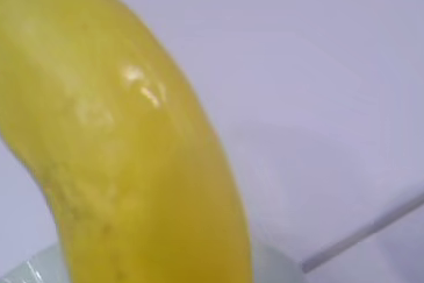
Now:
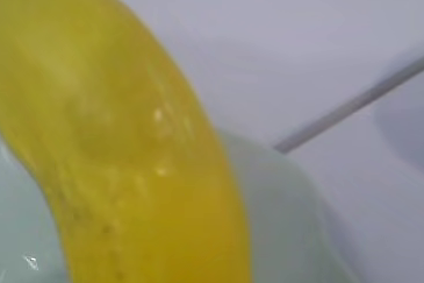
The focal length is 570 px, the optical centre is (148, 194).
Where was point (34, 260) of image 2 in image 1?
out of view
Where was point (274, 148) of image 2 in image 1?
[295, 269]
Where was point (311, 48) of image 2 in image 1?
[327, 185]
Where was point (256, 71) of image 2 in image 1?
[280, 204]
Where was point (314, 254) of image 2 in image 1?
out of view
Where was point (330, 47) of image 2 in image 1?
[342, 184]
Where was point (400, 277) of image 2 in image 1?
out of view
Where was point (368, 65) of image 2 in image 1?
[375, 200]
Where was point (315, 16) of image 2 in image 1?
[330, 159]
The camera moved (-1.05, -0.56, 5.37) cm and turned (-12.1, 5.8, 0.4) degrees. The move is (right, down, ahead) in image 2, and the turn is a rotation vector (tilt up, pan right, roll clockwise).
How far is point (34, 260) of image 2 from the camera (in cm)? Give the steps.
In image 1: out of view, so can't triangulate
Depth by eye ≈ 24.1 cm
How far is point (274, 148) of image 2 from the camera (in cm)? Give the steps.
In image 1: (295, 269)
Lens distortion: small
Without the rotation = (295, 269) rotated by (12.1, -5.8, -0.4) degrees = (234, 147)
Parallax in x = 234 − 274 = -40 px
Pixels from centre = 234 − 148 = 86 px
Depth = (focal length × move right − pixels from centre × move ahead) / parallax = (570 × (-1.05) − 86 × 5.37) / (-40) = (-598.5 − 461.82) / (-40) = -1060.32 / (-40) = 26.5 cm
